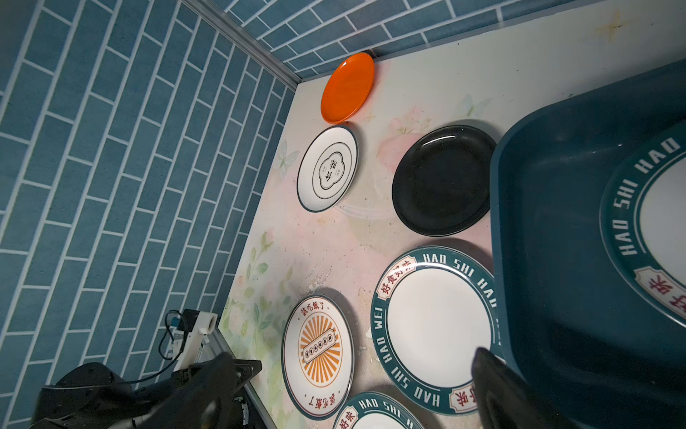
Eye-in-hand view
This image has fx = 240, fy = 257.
From where the picture was taken, point (426,132) is about 388 mm away.
Comparing how far point (388,87) and point (142,351) are from the camera, the farther is point (142,351).
Measured point to point, point (538,84) and point (174,387) are 609 mm apart.
